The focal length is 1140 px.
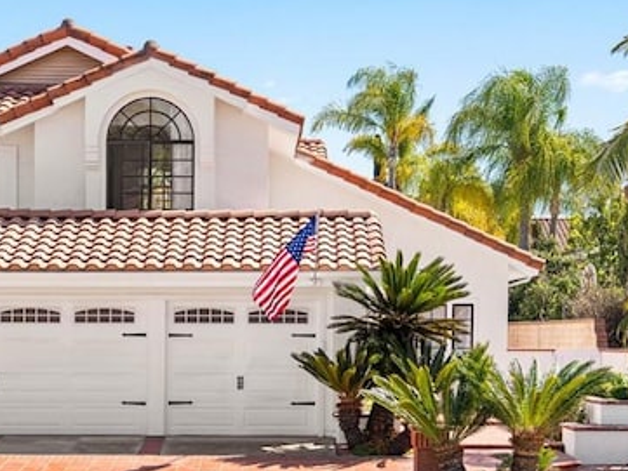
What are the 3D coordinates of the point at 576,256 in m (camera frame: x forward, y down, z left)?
(44.03, 0.78, -9.99)

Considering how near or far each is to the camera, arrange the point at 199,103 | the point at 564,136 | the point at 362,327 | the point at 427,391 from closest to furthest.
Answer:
the point at 427,391 → the point at 362,327 → the point at 199,103 → the point at 564,136

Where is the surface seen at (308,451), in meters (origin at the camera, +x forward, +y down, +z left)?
(17.21, 3.22, 0.08)

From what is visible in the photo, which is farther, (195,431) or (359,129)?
(359,129)

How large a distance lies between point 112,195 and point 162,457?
19.6 ft

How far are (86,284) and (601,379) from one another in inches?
312

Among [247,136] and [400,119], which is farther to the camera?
[400,119]

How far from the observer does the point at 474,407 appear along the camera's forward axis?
1442cm

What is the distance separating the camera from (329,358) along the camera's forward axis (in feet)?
58.8

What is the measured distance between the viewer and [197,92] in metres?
20.4

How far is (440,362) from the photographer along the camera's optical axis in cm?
1636

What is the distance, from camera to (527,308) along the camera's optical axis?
1641 inches

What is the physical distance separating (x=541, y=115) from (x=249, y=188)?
68.0 ft

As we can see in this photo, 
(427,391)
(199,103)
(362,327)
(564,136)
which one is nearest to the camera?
(427,391)

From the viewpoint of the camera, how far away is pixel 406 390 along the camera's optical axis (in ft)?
48.0

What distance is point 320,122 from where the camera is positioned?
43262 mm

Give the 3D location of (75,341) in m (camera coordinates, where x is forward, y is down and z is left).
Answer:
(18.15, 1.70, 3.81)

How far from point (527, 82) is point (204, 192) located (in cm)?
2170

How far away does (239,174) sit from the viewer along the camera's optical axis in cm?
2083

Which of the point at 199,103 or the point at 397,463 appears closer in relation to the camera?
the point at 397,463

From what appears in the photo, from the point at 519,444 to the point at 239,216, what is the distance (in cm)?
731

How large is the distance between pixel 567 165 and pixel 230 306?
75.5 ft

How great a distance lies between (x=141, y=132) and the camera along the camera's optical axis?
806 inches
